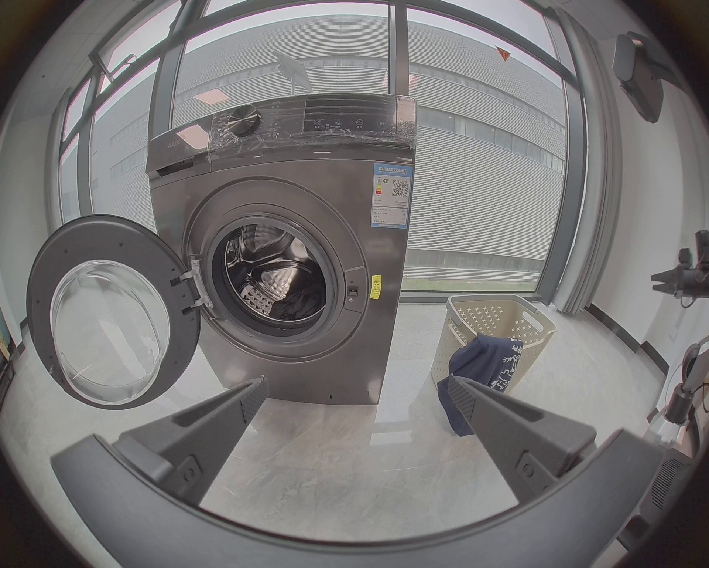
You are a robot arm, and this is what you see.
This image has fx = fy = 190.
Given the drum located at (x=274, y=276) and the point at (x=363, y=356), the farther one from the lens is the drum located at (x=274, y=276).
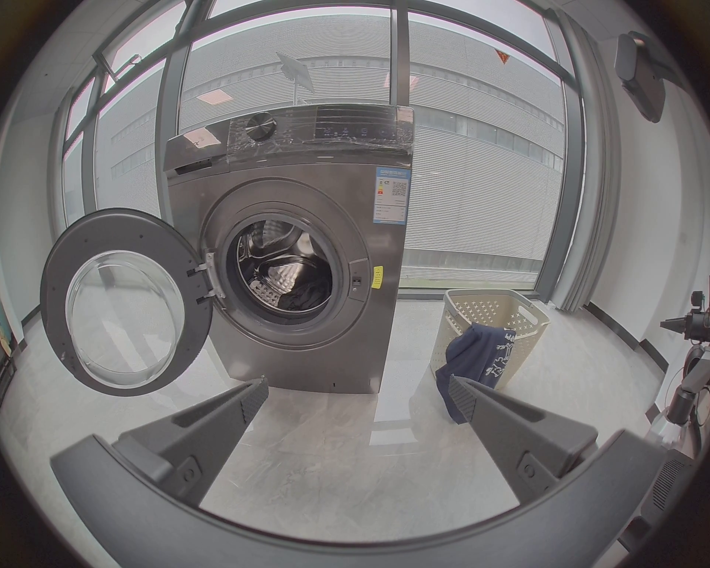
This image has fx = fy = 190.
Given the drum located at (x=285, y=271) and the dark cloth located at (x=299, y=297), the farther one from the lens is the drum.
